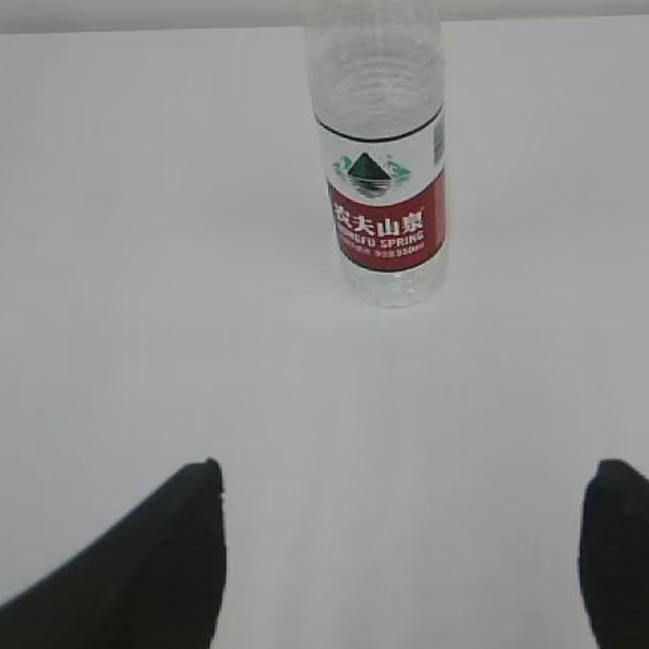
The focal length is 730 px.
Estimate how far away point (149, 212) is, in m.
0.49
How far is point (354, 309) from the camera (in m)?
0.43
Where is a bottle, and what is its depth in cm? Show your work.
Location: (379, 149)
Opposite edges: (322, 153), (443, 148)
Span in pixels = √((443 - 322)² + (153 - 148)²) = 121 px
Physical span ≈ 5.9 cm
Depth = focal length · physical span / span in pixels = 730 · 5.9 / 121 = 35.6 cm
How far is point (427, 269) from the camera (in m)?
0.41
